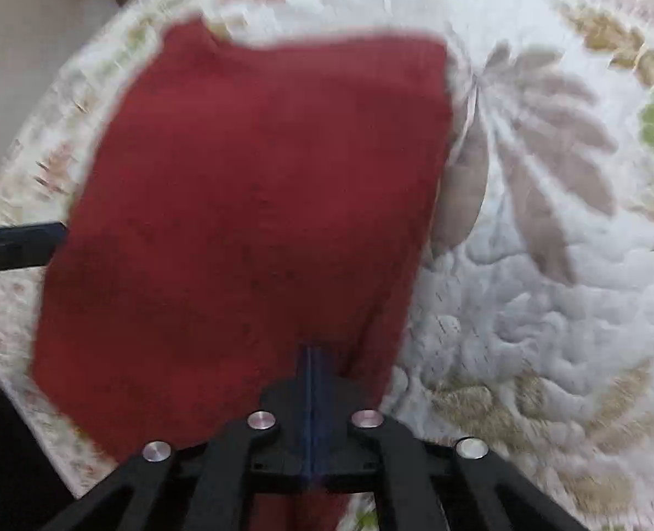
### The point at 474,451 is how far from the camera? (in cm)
Approximately 6.5 cm.

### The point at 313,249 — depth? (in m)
Approximately 0.154 m.

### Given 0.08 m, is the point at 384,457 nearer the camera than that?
Yes.

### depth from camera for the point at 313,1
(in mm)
Approximately 273 mm.

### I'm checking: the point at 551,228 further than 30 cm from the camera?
No.

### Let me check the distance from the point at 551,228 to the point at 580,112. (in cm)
Approximately 10.0 cm.

